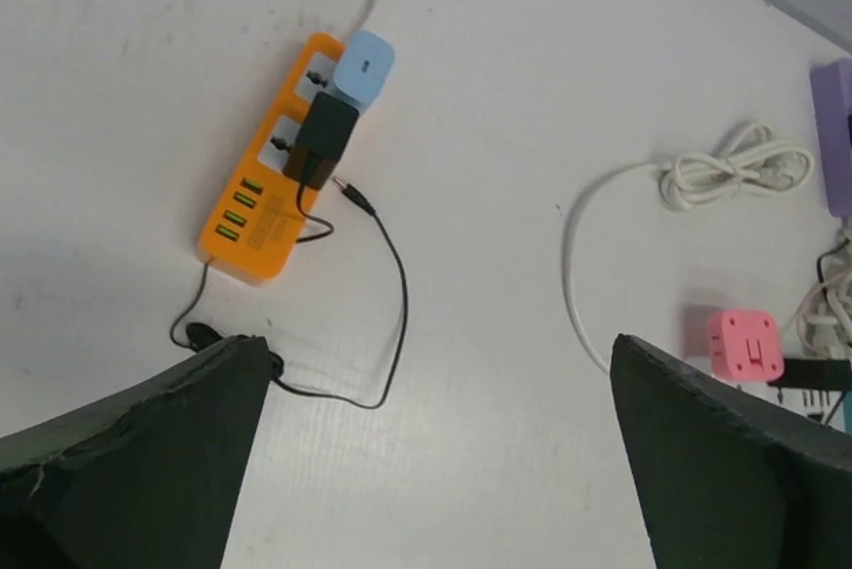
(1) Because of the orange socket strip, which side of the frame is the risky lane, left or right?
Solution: left
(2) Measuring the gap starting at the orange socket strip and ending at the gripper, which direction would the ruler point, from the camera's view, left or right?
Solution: right
